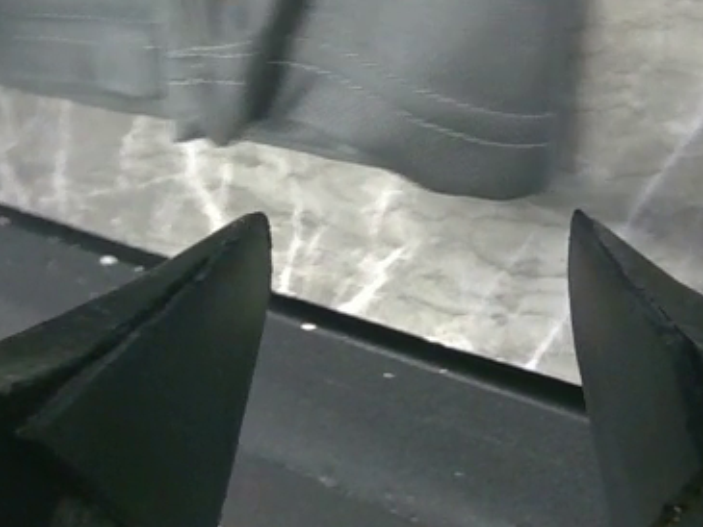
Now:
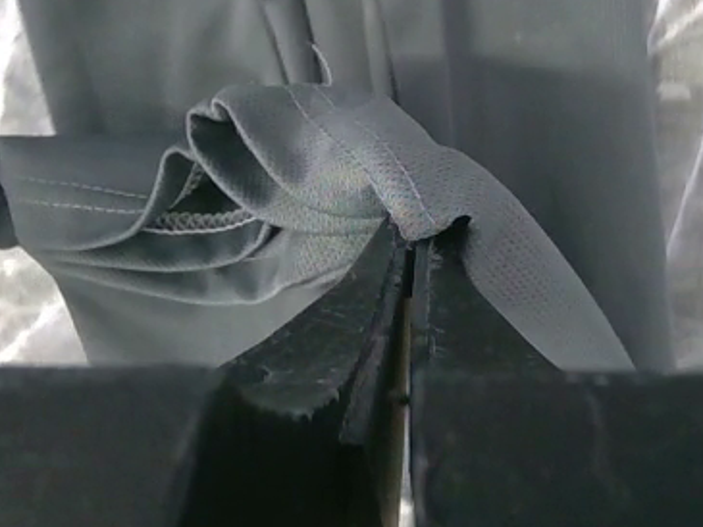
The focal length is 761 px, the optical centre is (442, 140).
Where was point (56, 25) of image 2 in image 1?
out of view
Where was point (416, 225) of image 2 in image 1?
moved
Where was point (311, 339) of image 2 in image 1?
on the gripper
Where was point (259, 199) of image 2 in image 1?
out of view
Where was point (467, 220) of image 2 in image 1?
moved
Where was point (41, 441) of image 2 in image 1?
on the gripper
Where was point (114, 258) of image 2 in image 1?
out of view
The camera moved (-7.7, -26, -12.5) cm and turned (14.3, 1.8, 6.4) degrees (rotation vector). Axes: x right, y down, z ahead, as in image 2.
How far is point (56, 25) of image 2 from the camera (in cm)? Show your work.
Match in image 1: out of view, so can't triangulate
Depth by eye ≈ 27.5 cm
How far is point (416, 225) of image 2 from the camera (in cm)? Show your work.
Match in image 1: it moved, so can't triangulate
Depth by eye ≈ 13.6 cm
